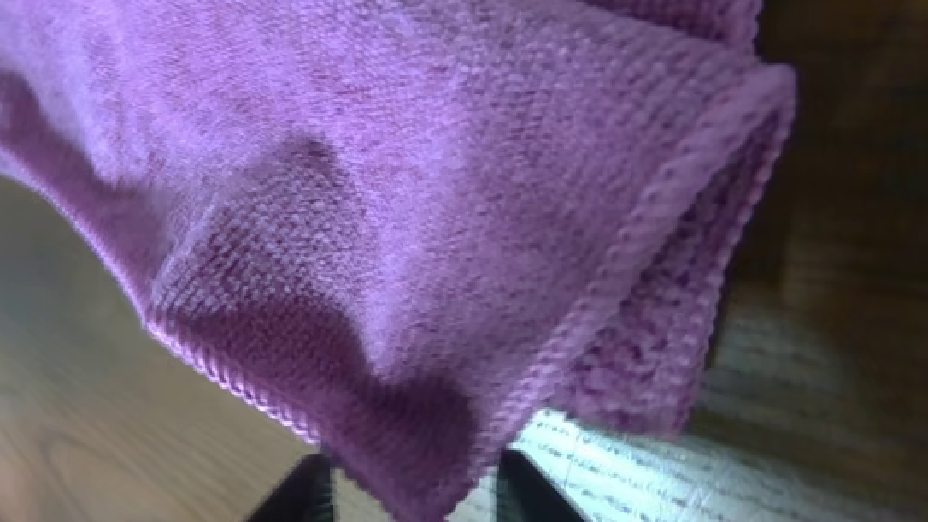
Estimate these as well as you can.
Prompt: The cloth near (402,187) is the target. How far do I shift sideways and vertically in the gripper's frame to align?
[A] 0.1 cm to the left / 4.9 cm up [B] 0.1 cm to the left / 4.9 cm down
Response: [A]

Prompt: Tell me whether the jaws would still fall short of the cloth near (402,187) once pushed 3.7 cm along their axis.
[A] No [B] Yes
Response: [A]

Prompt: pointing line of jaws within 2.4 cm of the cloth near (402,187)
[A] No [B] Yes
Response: [A]

